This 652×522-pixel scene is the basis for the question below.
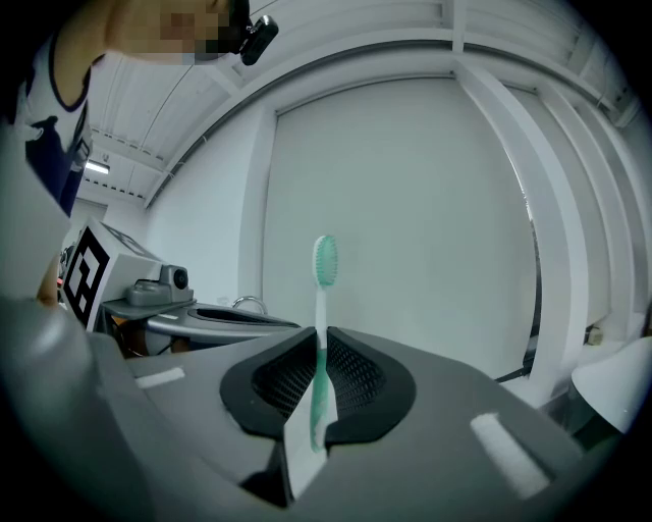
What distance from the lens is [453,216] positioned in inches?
23.84

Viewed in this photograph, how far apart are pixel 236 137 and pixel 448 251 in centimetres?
172.3

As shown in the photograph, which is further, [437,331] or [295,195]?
[295,195]

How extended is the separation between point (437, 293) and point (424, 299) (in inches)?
2.73

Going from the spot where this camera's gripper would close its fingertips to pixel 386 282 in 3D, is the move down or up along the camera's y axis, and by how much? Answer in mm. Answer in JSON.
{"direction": "down", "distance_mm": 62}

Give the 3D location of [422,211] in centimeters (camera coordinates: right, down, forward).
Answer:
(46.0, -22.6, 65.9)

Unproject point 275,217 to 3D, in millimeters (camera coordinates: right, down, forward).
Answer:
(-318, -251, 909)

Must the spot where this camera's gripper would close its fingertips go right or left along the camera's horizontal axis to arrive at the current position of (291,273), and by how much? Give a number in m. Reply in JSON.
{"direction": "left", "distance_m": 0.185}

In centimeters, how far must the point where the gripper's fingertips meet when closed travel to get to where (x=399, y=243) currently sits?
68.7

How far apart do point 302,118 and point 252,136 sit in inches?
16.44

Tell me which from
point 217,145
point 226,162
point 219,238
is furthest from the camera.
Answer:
point 217,145

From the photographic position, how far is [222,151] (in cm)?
105.7

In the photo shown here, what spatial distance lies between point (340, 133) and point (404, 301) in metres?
1.066

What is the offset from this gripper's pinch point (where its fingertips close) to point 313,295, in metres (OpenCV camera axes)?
(-0.064, 0.136, 0.668)

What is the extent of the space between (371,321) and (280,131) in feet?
5.010

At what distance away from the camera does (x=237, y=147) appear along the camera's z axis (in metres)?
0.960

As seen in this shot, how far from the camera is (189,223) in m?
1.076

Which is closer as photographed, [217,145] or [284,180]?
[284,180]

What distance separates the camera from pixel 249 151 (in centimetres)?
88.6

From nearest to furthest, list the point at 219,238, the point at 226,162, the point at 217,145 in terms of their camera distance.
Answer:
the point at 219,238 → the point at 226,162 → the point at 217,145

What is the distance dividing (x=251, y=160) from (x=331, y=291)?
3.208 feet

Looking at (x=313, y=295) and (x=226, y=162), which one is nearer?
(x=313, y=295)

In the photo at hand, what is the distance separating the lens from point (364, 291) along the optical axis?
0.709 meters

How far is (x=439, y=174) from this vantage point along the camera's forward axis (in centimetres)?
63.3

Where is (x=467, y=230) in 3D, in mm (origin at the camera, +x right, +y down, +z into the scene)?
(668, -131, 580)

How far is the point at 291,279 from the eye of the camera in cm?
82.1

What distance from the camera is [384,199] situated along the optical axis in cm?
72.0
